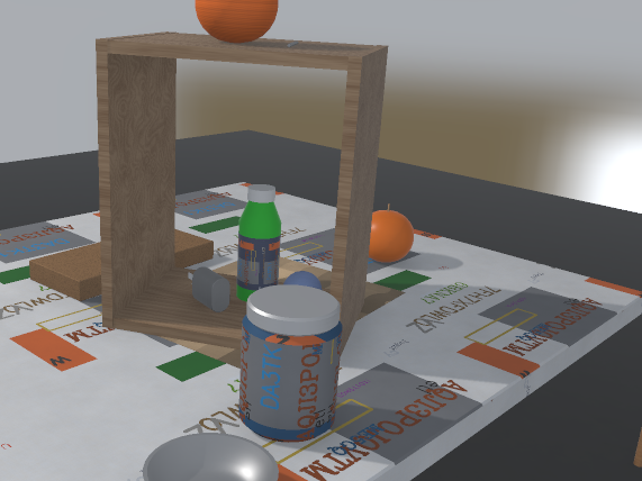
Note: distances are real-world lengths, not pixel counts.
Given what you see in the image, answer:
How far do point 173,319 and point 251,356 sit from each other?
8.58 inches

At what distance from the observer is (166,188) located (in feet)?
2.94

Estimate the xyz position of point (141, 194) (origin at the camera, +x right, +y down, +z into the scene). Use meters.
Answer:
(-0.192, -0.049, 0.826)

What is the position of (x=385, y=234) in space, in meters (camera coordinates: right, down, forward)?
(0.082, -0.008, 1.020)

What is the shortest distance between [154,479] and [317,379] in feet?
0.48

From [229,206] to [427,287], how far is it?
1.389 ft

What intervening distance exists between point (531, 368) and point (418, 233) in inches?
17.39

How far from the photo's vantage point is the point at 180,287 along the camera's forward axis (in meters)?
0.89

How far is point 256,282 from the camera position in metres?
0.85

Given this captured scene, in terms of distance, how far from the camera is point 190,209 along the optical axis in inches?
48.90

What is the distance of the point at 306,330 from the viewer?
1.934 feet

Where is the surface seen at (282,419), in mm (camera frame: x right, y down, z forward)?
(-30, 140, 607)

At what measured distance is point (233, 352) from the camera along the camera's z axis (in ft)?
2.51

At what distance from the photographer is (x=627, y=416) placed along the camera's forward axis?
2559 millimetres

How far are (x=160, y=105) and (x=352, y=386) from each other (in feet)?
1.21

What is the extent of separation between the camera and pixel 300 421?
0.61m

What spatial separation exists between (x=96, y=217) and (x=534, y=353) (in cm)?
67.6

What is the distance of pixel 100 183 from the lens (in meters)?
0.75
